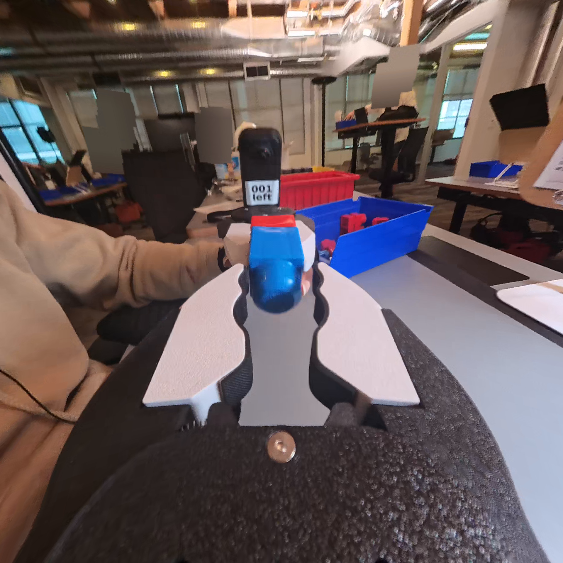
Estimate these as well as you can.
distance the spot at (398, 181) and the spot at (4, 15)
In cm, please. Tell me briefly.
That's roughly 604.1 cm.

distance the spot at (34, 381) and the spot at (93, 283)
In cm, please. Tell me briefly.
That's roughly 13.7 cm.

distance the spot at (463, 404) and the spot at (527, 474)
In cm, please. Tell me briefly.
That's roughly 22.7 cm.

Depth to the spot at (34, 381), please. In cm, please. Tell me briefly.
Roughly 24.5 cm.

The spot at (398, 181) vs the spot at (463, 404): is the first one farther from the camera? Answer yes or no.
Yes

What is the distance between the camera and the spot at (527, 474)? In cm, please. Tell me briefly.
18.6 cm.

